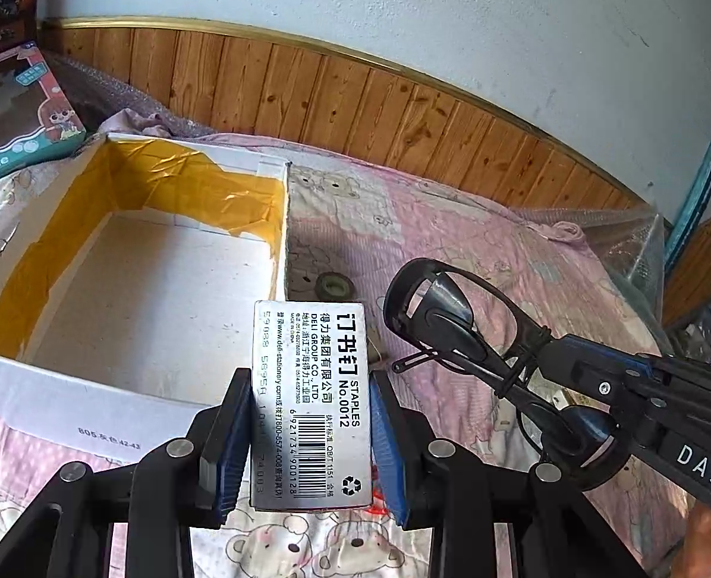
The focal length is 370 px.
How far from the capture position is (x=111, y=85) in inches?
19.81

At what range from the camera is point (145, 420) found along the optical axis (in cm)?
16.7

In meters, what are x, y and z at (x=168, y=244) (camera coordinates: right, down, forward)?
(-0.220, -0.053, 0.390)

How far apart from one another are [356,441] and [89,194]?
1.290ft

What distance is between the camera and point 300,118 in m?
0.642

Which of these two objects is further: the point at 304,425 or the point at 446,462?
the point at 304,425

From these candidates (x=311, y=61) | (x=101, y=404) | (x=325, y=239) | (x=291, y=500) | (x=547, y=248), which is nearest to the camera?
(x=291, y=500)

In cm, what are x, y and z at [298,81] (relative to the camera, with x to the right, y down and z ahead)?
(-9.5, -38.4, 59.1)

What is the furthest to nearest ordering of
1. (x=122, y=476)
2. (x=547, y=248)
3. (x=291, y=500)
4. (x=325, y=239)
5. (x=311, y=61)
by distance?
1. (x=547, y=248)
2. (x=311, y=61)
3. (x=325, y=239)
4. (x=291, y=500)
5. (x=122, y=476)

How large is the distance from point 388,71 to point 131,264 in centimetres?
55.0

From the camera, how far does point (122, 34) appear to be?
0.455 metres

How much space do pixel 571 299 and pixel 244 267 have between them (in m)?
0.628

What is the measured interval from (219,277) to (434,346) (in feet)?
0.949

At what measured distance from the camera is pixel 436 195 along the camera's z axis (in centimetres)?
75.5

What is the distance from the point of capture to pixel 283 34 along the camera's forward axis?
527mm

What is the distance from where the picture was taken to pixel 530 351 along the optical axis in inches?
5.93

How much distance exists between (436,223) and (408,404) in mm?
402

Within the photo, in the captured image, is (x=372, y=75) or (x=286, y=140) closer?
(x=372, y=75)

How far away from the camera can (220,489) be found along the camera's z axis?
0.066m

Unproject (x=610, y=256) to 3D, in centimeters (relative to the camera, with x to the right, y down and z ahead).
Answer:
(80.3, -9.6, 93.7)

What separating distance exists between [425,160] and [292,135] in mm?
279

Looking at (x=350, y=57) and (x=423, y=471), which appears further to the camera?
(x=350, y=57)

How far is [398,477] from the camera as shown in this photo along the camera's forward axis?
7.5 cm
